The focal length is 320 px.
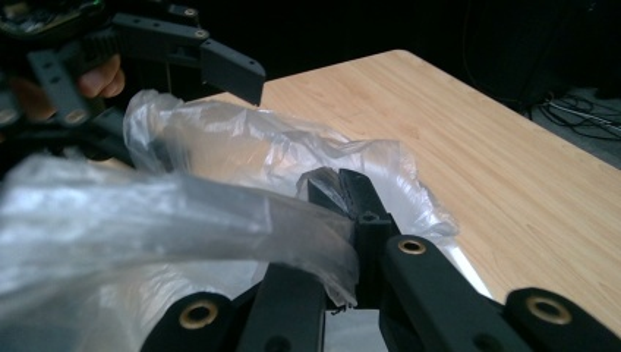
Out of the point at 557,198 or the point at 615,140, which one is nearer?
the point at 557,198

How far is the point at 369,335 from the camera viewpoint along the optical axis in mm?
261

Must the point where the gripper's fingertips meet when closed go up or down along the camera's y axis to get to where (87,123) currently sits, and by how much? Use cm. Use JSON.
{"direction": "up", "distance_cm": 2.5}

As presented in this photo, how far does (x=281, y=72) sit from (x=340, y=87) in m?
0.67

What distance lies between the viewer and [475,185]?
0.39 meters

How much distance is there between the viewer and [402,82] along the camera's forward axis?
565 millimetres

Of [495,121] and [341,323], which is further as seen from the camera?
[495,121]

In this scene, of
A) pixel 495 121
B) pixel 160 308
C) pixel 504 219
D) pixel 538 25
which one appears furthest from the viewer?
pixel 538 25

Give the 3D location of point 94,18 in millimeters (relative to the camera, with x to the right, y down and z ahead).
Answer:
(-112, -82, 165)

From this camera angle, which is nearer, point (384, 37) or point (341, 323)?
point (341, 323)

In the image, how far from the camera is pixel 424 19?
1370 millimetres

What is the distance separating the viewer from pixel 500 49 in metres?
1.42

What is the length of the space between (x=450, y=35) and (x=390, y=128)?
127.9cm

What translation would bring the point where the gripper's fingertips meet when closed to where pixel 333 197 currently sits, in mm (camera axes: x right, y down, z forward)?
(-2, 0, -13)

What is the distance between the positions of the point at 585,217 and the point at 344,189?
39.0cm

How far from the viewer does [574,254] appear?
1.049 ft

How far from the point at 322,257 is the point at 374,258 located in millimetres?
15

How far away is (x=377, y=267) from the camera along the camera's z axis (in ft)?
0.27

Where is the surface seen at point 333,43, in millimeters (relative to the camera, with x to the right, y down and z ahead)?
(89, -508, 1220)

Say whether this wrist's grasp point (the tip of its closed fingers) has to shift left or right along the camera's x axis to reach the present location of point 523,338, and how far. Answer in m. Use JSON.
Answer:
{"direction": "right", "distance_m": 0.027}

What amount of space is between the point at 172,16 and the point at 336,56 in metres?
1.16

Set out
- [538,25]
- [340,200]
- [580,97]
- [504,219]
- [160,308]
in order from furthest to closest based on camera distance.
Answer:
[580,97], [538,25], [504,219], [160,308], [340,200]

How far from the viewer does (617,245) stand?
32.9cm

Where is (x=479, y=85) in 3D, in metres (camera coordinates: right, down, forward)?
(0.839, -0.444, 1.565)

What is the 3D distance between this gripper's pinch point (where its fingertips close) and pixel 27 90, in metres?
0.16

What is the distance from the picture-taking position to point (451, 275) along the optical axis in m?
0.06

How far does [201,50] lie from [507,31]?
160.4 centimetres
